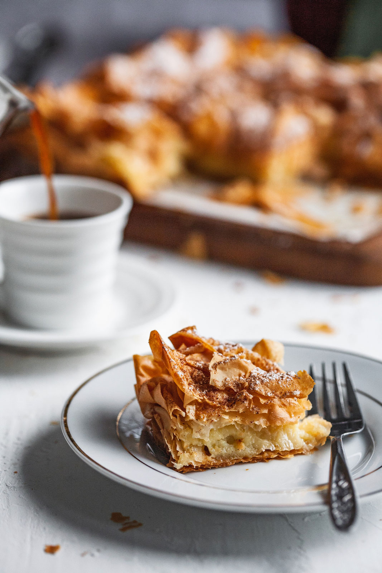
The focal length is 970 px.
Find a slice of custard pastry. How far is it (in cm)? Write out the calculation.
Pixel: (225, 402)
Edge pixels: (137, 380), (330, 429)
Span in pixels = √((330 − 137)² + (429 − 380)²) = 199 px
Actual span ≈ 9.9 cm
Depth = focal length × actual span / span in pixels = 970 × 9.9 / 199 = 48.3 cm
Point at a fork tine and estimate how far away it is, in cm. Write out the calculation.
Pixel: (337, 394)
Edge pixels: (333, 362), (341, 417)
Span in pixels = √((341 − 333)² + (417 − 362)²) = 56 px
Actual span ≈ 2.9 cm
Depth = focal length × actual span / span in pixels = 970 × 2.9 / 56 = 50.2 cm
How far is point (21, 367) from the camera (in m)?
0.613
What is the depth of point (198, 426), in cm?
47.4
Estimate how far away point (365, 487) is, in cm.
43.4
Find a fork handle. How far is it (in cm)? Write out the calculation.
Pixel: (341, 488)
Edge pixels: (335, 437), (344, 529)
Span in pixels = √((344 − 335)² + (529 − 437)²) = 92 px
Actual span ≈ 4.1 cm
Depth = focal length × actual span / span in pixels = 970 × 4.1 / 92 = 43.2 cm
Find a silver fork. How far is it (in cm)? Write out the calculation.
Pixel: (338, 455)
Edge pixels: (334, 362), (343, 530)
Span in pixels = √((343 − 334)² + (530 − 362)²) = 168 px
Actual span ≈ 7.9 cm
Depth = focal length × actual span / span in pixels = 970 × 7.9 / 168 = 45.6 cm
